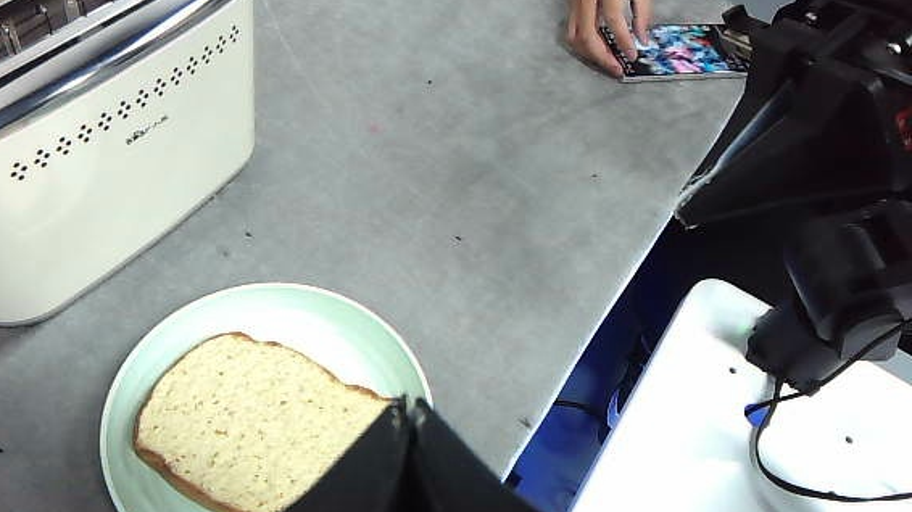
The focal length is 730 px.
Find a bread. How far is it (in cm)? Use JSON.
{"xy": [247, 419], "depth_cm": 45.3}
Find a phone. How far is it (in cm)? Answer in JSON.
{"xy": [680, 52], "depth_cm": 77.8}
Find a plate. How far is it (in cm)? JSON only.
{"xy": [326, 326], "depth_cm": 51.0}
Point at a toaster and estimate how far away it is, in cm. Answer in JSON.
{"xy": [62, 128], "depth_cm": 37.9}
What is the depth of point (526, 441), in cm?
49.4
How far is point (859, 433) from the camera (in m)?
0.531
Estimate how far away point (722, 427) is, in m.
0.521
